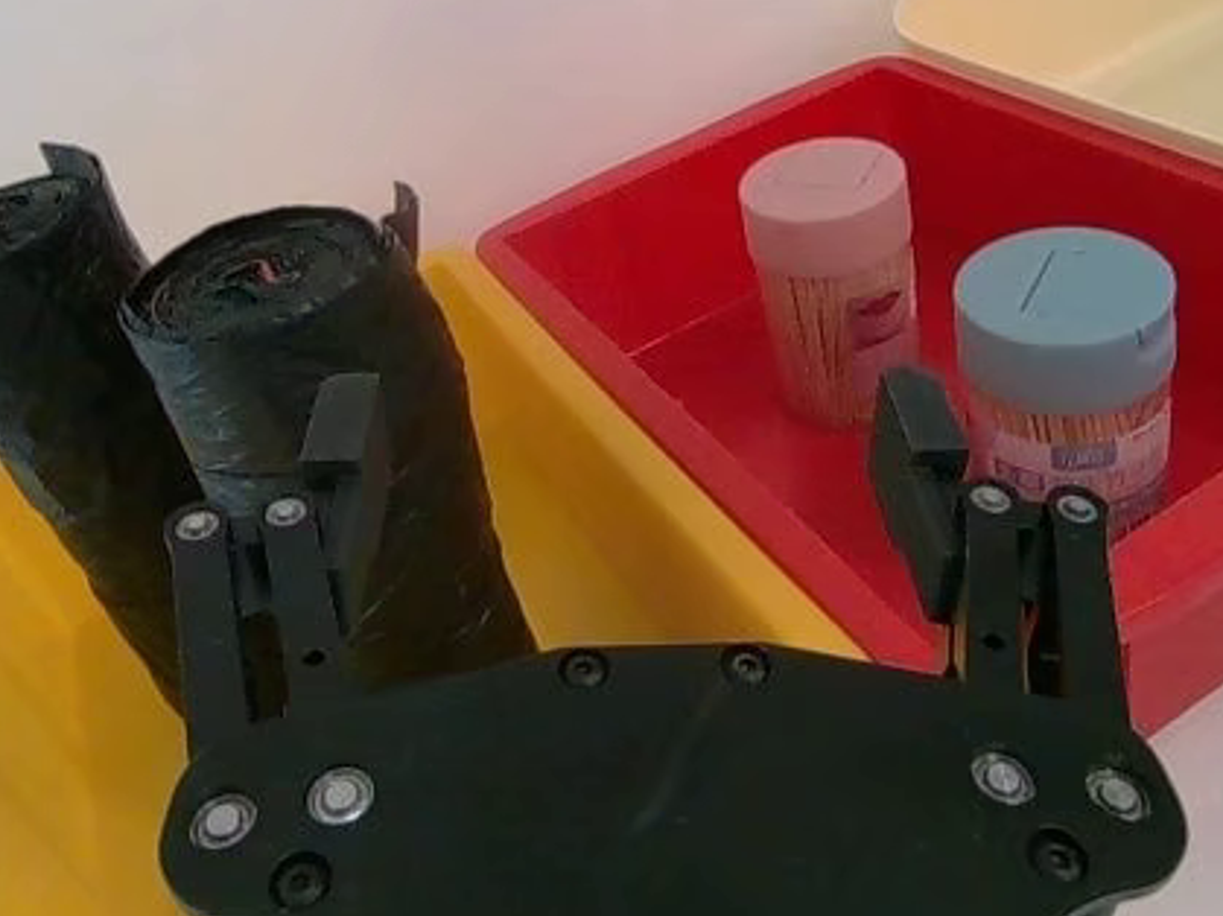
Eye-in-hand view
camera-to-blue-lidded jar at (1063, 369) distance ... 0.257 m
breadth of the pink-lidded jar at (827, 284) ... 0.047 m
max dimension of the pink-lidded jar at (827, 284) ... 0.090 m
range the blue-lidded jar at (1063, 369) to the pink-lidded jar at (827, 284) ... 0.092 m
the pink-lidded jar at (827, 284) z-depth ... 0.338 m
